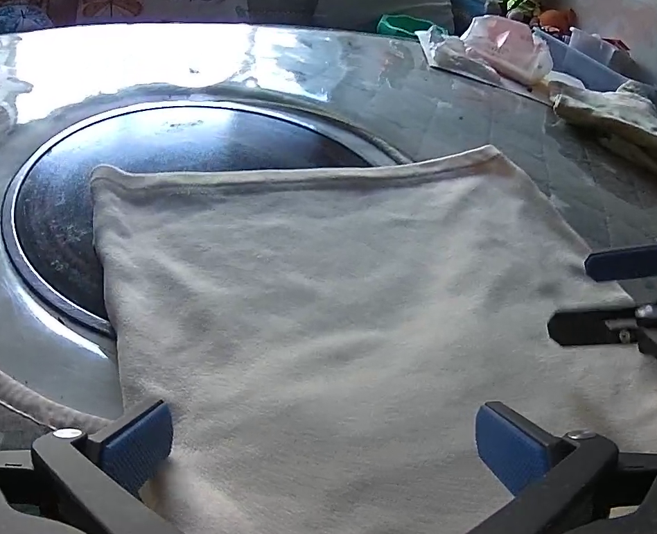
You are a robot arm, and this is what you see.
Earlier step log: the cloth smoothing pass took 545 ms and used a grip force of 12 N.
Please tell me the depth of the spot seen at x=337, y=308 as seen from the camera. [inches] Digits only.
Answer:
9.0
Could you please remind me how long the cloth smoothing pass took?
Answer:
The cloth smoothing pass took 545 ms.
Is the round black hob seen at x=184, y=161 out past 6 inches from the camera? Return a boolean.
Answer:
True
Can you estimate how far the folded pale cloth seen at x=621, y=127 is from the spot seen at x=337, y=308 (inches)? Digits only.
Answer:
18.5
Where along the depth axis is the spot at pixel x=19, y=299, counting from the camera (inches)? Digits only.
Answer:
7.7
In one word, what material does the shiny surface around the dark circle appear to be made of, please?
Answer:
Metal
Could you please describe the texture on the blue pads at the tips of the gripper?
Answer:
The blue pads have fine ridges on them.
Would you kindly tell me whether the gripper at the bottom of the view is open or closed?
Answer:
The gripper is open, with its two jaws spread well apart.
